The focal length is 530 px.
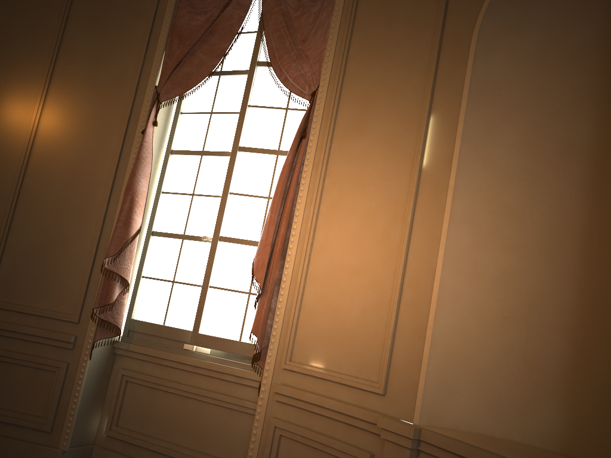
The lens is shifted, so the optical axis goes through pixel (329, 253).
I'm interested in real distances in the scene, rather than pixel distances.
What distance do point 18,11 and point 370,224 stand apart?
3.19 metres

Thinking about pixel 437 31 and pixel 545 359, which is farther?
pixel 437 31

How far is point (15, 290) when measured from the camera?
3.60m

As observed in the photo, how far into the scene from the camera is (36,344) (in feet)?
11.6

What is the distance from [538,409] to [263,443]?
4.70 ft

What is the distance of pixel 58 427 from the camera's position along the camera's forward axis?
3.42 metres

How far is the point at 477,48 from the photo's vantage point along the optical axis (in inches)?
98.3

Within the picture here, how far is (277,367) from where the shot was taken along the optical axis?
292 centimetres

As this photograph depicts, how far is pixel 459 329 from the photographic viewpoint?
236 cm

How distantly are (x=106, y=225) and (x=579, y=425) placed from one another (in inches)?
121

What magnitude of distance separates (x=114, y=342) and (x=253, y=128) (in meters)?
1.77

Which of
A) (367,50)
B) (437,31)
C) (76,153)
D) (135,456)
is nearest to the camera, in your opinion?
(437,31)

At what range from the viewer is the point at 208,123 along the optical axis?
3.84m

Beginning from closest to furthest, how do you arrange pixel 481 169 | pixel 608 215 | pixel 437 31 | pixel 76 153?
pixel 608 215
pixel 481 169
pixel 437 31
pixel 76 153

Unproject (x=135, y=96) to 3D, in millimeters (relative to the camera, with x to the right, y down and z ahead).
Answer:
(-1382, -1119, 3765)

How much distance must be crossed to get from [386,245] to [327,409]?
2.84 feet

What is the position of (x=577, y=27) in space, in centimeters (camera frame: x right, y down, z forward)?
(117, -107, 250)

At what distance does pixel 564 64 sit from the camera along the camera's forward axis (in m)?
2.52

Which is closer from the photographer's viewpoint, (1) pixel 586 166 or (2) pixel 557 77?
(1) pixel 586 166

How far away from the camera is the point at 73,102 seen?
380 cm

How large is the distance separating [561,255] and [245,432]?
2.08 meters

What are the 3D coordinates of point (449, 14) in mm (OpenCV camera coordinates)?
(606, -1210, 2680)

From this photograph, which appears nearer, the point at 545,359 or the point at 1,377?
the point at 545,359
